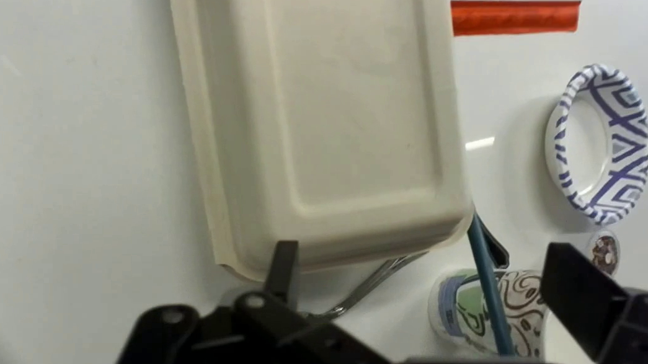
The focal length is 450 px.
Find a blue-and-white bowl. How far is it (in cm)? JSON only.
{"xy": [596, 132], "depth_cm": 46.9}
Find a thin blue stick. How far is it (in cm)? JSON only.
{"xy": [500, 325], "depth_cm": 23.9}
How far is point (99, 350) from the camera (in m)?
0.247
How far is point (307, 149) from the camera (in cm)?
21.3
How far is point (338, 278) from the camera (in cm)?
32.3
